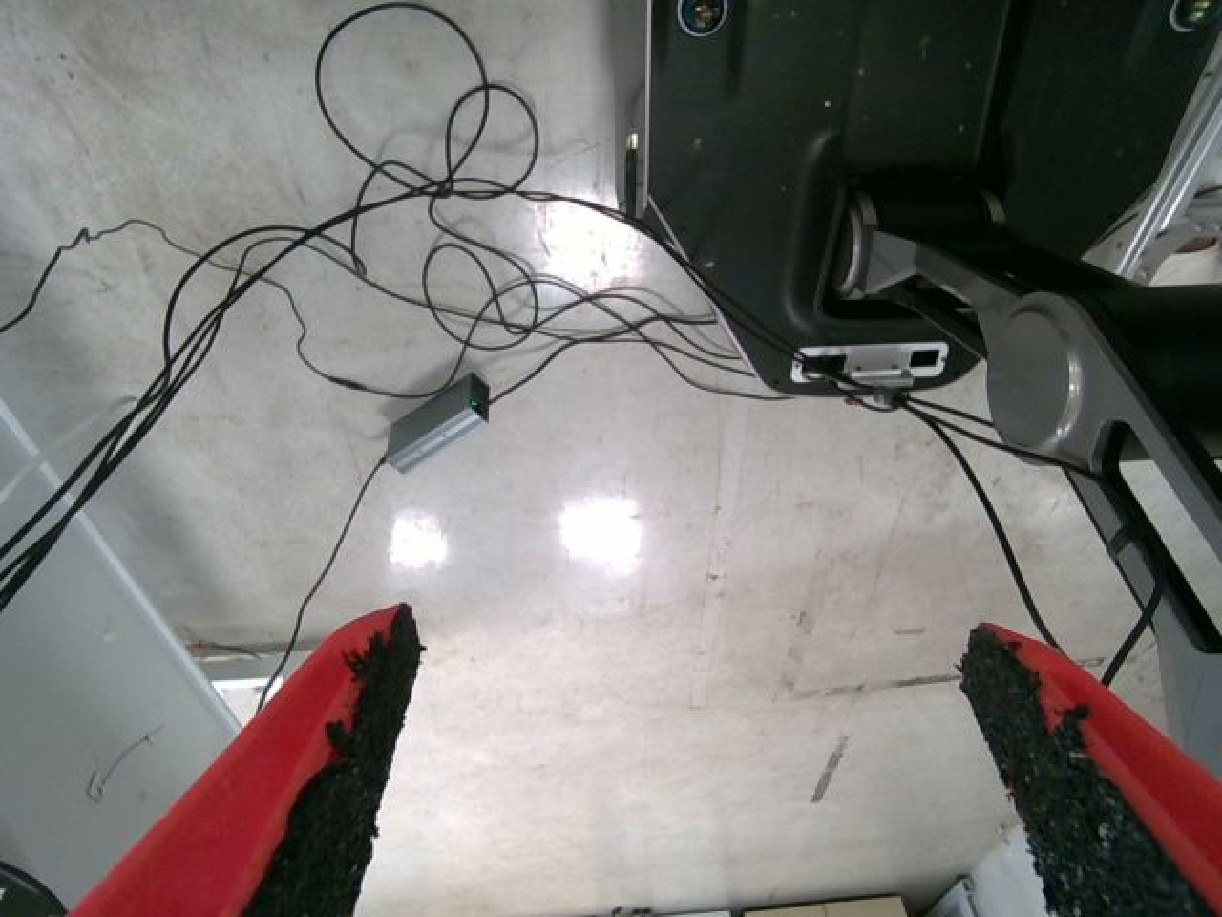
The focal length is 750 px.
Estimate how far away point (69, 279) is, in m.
1.166
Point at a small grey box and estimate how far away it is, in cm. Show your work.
Pixel: (455, 409)
Edge pixels: (387, 453), (488, 391)
Size in pixels = √((488 - 387)² + (453 - 391)²) = 119 px
True size ≈ 22.1 cm
Depth = focal length × true size / size in pixels = 750 × 22.1 / 119 = 139.3 cm
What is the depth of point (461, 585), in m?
1.829
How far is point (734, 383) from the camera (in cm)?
144.5
